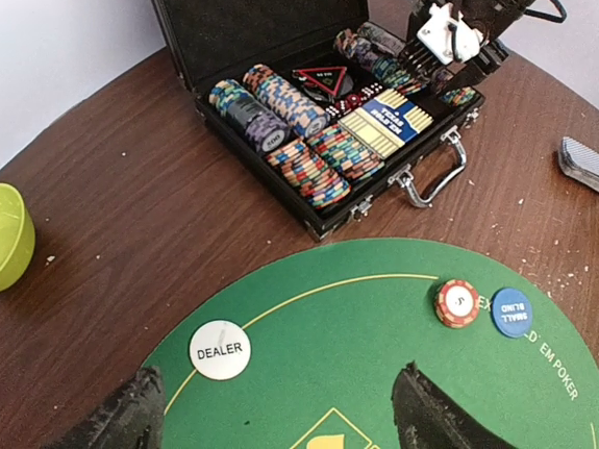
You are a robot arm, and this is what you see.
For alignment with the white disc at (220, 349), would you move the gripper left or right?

left

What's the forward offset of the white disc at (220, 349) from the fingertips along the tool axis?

approximately 12.0 centimeters

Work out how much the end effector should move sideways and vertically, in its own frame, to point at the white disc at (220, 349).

left by 4.5 centimeters and down by 11.7 centimeters

